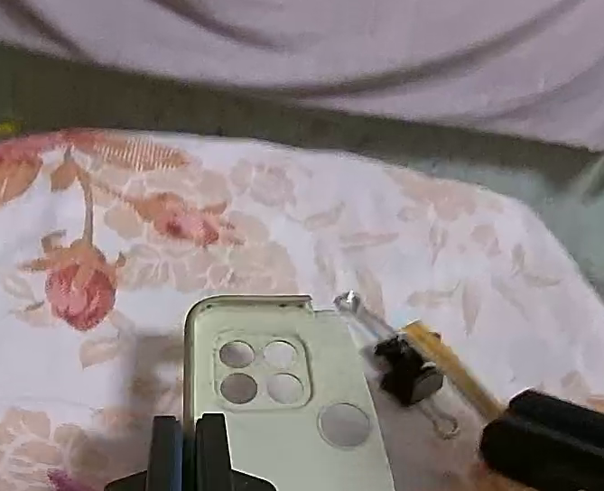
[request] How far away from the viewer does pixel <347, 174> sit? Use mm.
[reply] 287 mm
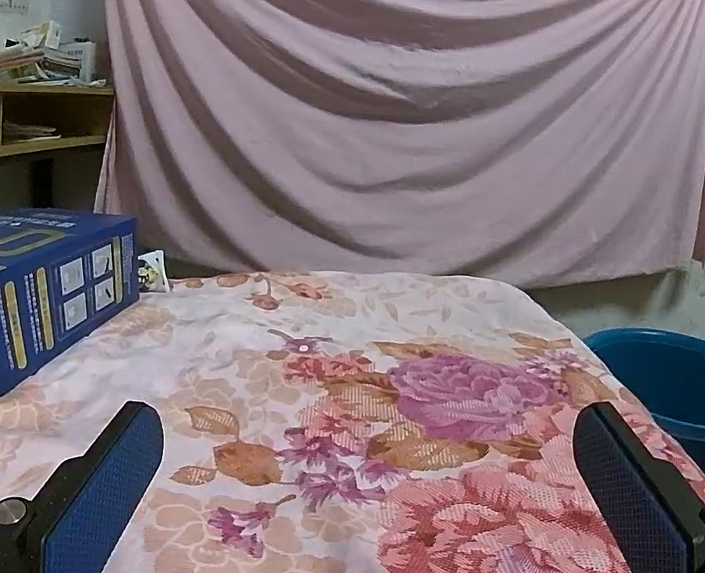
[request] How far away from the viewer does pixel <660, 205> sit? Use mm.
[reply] 1180 mm
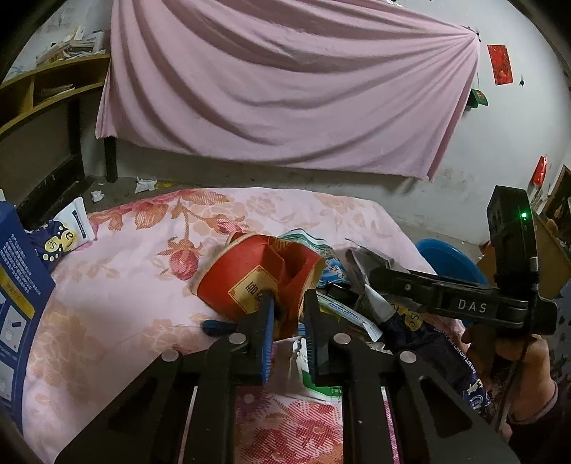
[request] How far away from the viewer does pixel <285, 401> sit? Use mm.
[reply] 96 mm
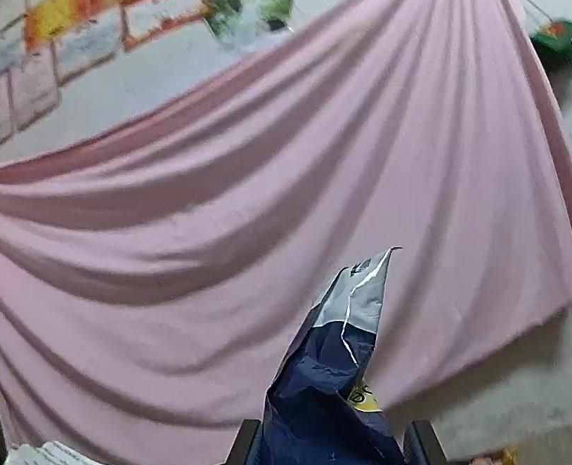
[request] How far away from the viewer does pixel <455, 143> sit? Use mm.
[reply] 962 mm
